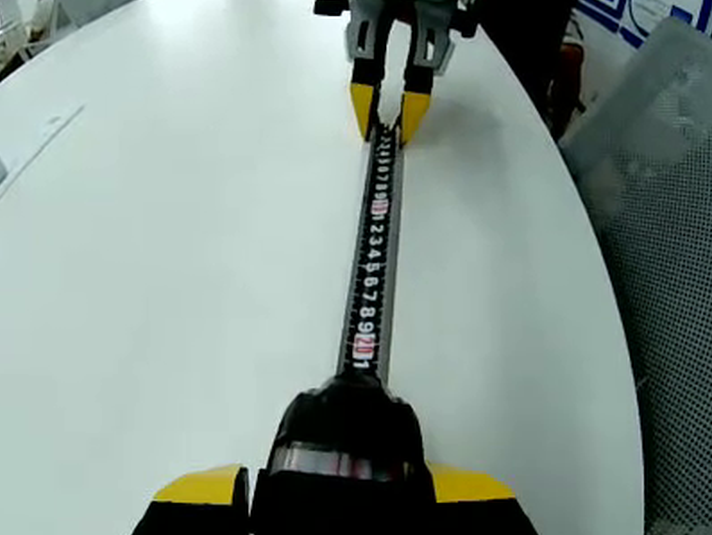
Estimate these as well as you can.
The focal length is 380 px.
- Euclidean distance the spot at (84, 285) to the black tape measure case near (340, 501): 23 cm
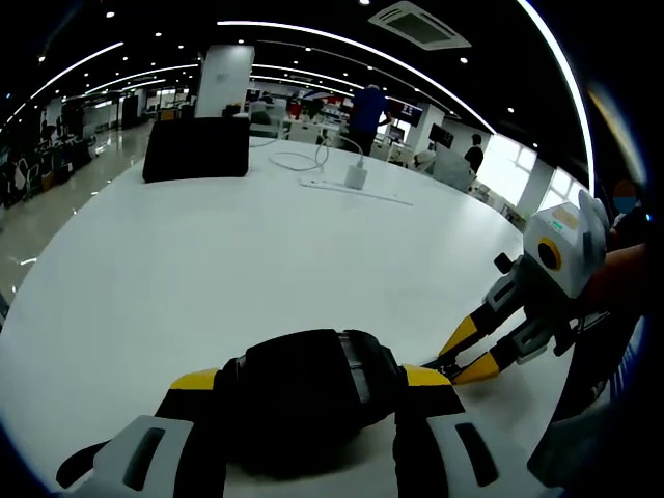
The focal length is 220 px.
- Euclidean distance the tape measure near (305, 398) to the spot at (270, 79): 693 cm
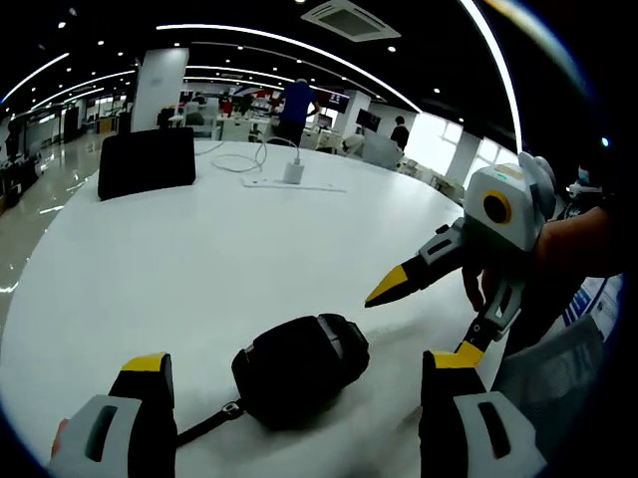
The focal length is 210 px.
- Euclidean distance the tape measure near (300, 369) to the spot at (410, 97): 646 cm
